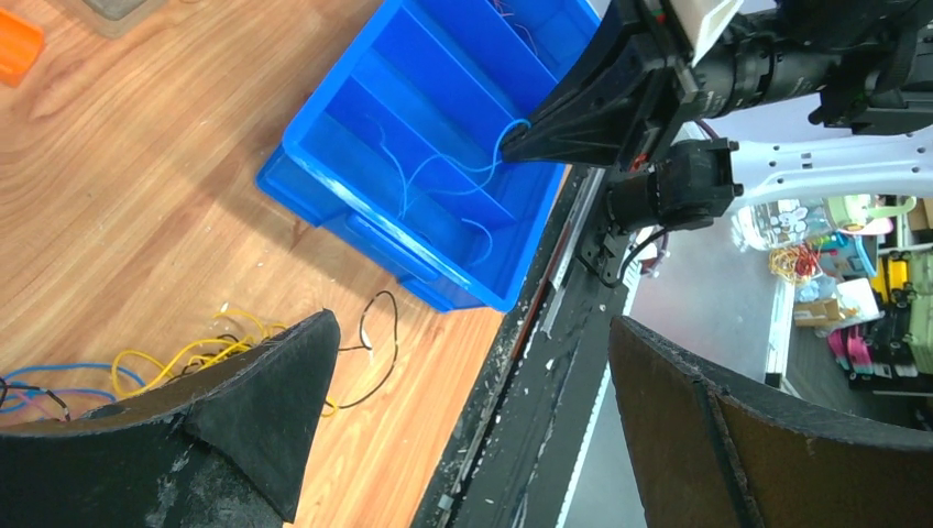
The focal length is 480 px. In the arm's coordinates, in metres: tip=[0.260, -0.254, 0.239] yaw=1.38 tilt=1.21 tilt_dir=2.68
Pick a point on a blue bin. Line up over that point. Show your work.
Blue bin: at (448, 68)
Spot straight below the gripper: (278, 352)
Error right in the picture ≈ 0.100 m
Error up in the picture ≈ 0.239 m
Picture right, in the arm's axes = (cos(yaw), sin(yaw)) = (cos(1.38), sin(1.38)) = (0.190, 0.982)
Picture up, in the arm's axes = (-sin(yaw), cos(yaw)) = (-0.982, 0.190)
Move = error right × picture right + error up × picture up = 0.100 × (0.190, 0.982) + 0.239 × (-0.982, 0.190) = (-0.216, 0.144) m
Goal = tip + move = (0.260, -0.254) + (-0.216, 0.144) = (0.044, -0.110) m
Length of the move = √((-0.216)² + 0.144²) = 0.260 m
Lined up before moving (within 0.02 m)? 0.260 ≥ 0.02, so no
